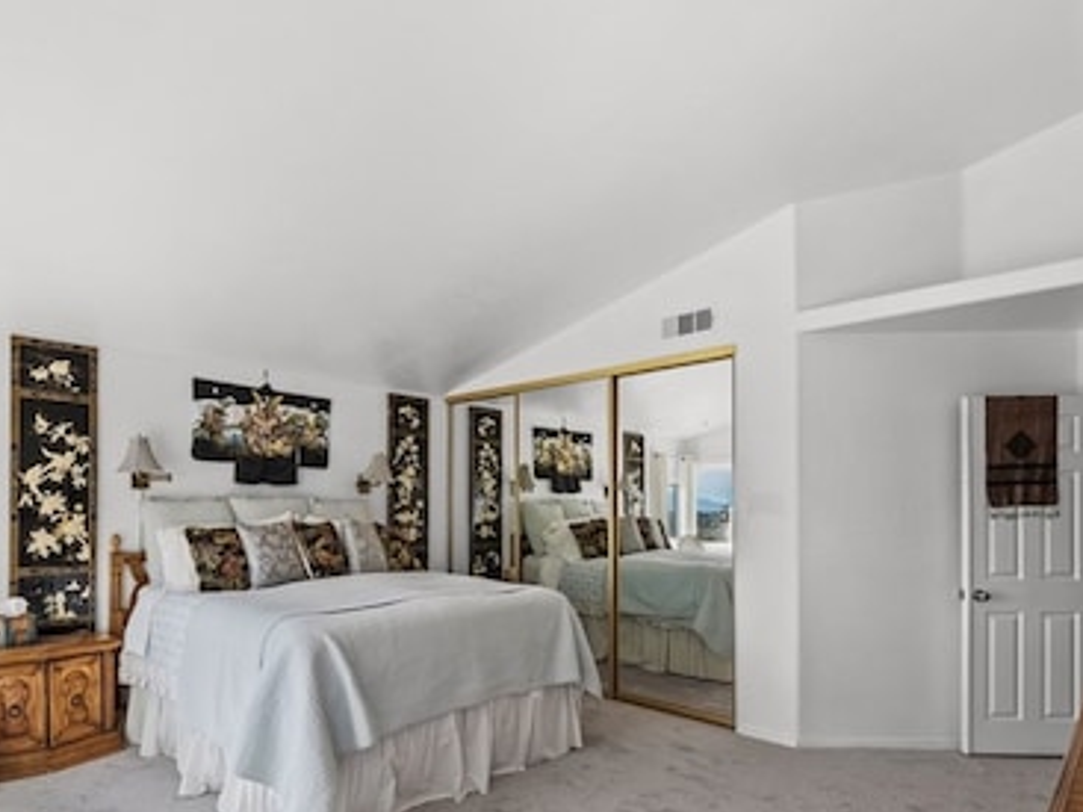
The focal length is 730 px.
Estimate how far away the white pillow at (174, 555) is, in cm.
393.0
